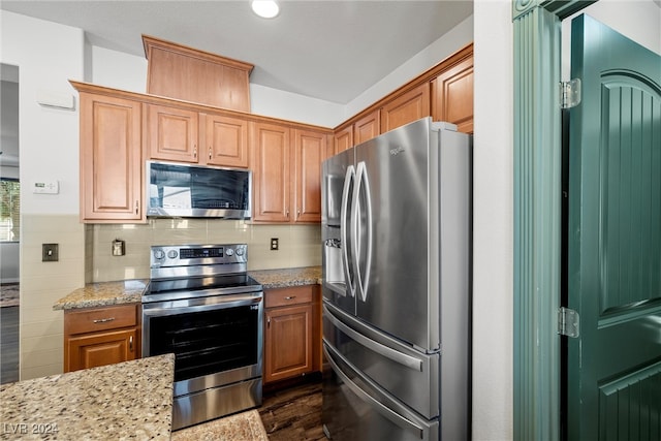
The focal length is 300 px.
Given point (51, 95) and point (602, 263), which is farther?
point (51, 95)

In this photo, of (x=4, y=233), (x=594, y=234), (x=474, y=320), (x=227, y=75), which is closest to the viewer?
(x=594, y=234)

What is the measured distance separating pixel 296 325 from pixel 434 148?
6.08 feet

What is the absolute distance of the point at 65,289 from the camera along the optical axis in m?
2.10

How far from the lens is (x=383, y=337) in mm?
1379

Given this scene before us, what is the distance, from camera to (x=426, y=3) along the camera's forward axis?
187 centimetres

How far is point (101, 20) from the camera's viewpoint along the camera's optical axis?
2.04 metres

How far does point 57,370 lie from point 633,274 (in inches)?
131

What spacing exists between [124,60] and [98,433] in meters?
2.81

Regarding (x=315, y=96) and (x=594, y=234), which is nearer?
(x=594, y=234)

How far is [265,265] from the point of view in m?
2.96

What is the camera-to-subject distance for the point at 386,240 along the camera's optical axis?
4.46ft

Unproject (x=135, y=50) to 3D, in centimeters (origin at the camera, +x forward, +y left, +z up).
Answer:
(237, 156, 137)

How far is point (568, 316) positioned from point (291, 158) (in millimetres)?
2297

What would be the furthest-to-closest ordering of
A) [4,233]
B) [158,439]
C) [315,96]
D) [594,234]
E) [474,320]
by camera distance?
[4,233]
[315,96]
[474,320]
[594,234]
[158,439]

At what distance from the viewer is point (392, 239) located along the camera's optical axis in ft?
4.35

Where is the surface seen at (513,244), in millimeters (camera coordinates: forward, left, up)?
(1037, -643, -83)

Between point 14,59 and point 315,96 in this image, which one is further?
point 315,96

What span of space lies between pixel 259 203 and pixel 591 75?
224 centimetres

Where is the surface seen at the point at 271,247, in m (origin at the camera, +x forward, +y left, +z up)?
(2.99, 0.60, -0.27)

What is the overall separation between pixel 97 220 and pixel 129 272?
53 centimetres

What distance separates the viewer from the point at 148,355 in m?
1.88

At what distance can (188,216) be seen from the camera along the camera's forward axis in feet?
7.43
